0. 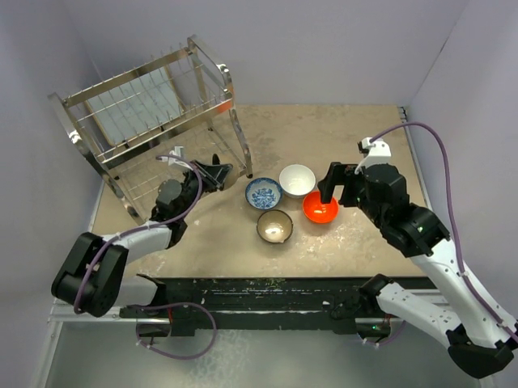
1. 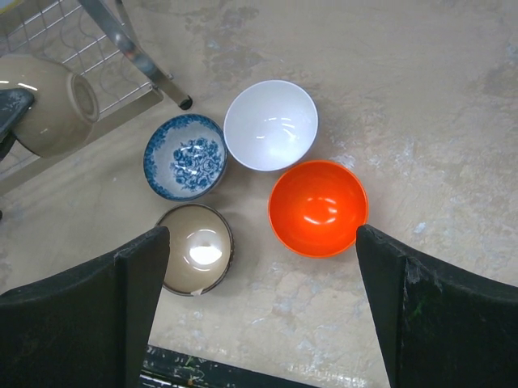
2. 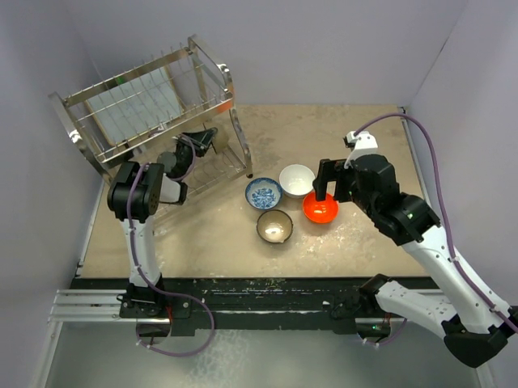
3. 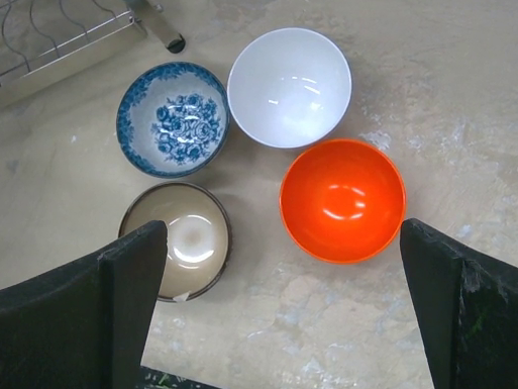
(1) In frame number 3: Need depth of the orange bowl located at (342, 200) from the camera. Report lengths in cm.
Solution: The orange bowl located at (342, 200) sits 38.9 cm from the camera.
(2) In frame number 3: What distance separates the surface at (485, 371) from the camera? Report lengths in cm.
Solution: Relative to the camera, the surface at (485, 371) sits at a depth of 8.2 cm.
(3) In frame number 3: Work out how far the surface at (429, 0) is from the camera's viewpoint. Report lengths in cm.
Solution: From where the picture was taken, the surface at (429, 0) is about 41.3 cm away.
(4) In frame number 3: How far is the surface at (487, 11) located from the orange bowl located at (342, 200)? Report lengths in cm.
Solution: Going straight from the surface at (487, 11) to the orange bowl located at (342, 200) covers 25.7 cm.
